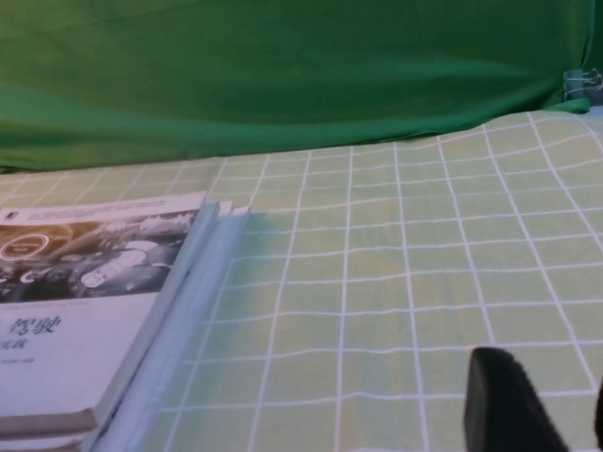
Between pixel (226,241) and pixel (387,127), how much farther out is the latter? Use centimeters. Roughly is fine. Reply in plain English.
Taking pixel (226,241) as the reference, pixel (387,127) is farther away by 14 cm.
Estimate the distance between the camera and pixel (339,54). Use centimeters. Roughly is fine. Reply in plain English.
The distance between the lens and pixel (339,54) is 60 cm.
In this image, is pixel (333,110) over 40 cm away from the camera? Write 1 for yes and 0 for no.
1
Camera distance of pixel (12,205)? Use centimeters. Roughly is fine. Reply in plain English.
From the lens, pixel (12,205) is about 64 cm away.
